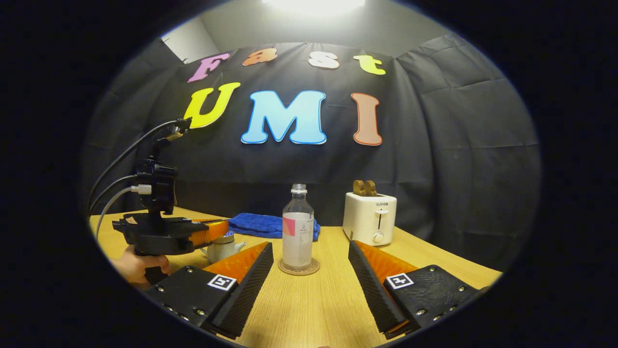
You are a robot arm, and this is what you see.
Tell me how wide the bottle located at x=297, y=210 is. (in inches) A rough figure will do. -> 2 inches
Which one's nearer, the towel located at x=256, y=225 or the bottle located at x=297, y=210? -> the bottle
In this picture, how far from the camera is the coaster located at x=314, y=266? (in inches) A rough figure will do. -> 10 inches
